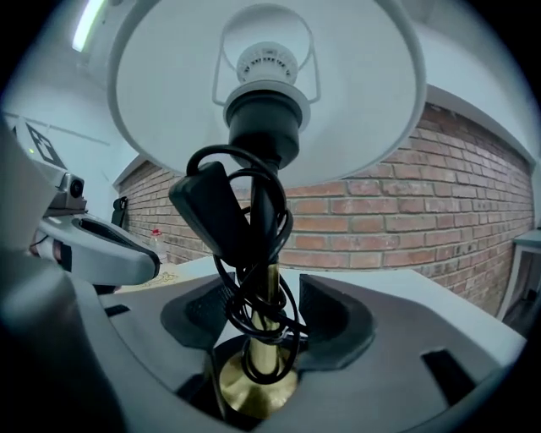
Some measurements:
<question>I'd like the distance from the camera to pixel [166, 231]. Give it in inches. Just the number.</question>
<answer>26.8</answer>
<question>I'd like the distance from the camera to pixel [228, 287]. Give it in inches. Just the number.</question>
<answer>3.3</answer>
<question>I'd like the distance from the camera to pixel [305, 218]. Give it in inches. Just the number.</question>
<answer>16.4</answer>
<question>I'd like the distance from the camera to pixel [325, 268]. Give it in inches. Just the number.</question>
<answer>15.1</answer>
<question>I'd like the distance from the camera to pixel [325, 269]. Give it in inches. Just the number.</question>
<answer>15.1</answer>
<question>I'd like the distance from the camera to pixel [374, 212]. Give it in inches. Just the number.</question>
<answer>13.6</answer>
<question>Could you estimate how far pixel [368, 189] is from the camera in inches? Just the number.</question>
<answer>13.9</answer>
